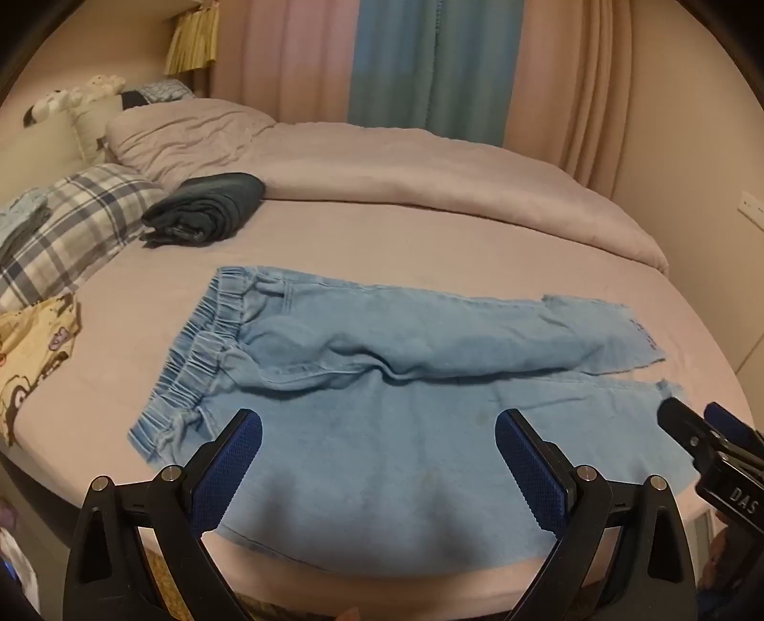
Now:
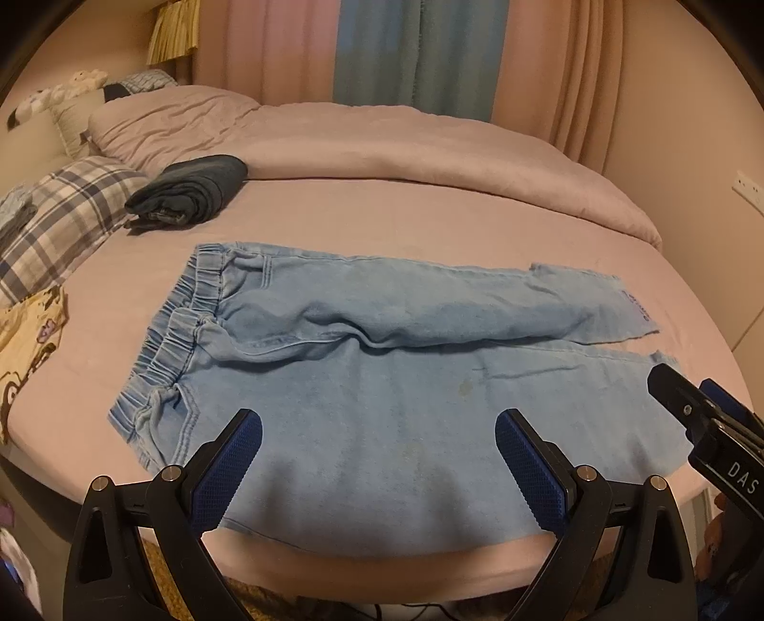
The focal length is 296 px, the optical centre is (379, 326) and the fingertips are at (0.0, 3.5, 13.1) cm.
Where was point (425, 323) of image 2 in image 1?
[445, 357]
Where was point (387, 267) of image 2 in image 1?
[406, 297]
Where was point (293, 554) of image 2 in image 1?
[316, 575]
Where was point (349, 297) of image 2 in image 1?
[372, 329]
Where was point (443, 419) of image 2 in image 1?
[460, 447]
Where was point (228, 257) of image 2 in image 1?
[250, 282]
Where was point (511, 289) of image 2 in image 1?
[525, 321]
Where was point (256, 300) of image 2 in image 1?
[279, 327]
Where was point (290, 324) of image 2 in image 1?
[314, 353]
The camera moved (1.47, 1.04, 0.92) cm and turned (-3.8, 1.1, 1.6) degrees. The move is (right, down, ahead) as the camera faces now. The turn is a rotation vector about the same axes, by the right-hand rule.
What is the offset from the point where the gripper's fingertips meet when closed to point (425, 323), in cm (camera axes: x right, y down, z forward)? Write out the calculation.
Same point in image 1: (445, 357)
Lens distortion: too large to triangulate
Depth ≈ 24.6 cm
Right of the camera = (x − centre x) × depth ÷ focal length = (425 − 379) × 24.6 ÷ 296 = 3.8 cm
Down from the camera = (y − centre y) × depth ÷ focal length = (323 − 326) × 24.6 ÷ 296 = -0.2 cm
From the fingertips = (right, down, depth) − fingertips = (3.8, -0.2, 24.6) − (0.0, 3.5, 13.1) = (3.8, -3.7, 11.5) cm
Between the fingers? no
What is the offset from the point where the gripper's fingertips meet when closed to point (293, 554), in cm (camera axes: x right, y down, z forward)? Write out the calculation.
Same point in image 1: (316, 575)
Lens distortion: too large to triangulate
Depth ≈ 14.0 cm
Right of the camera ≈ -5.5 cm
Down from the camera ≈ 14.5 cm
From the fingertips = (right, down, depth) − fingertips = (-5.5, 14.5, 14.0) − (0.0, 3.5, 13.1) = (-5.5, 11.0, 0.9) cm
Between the fingers? no
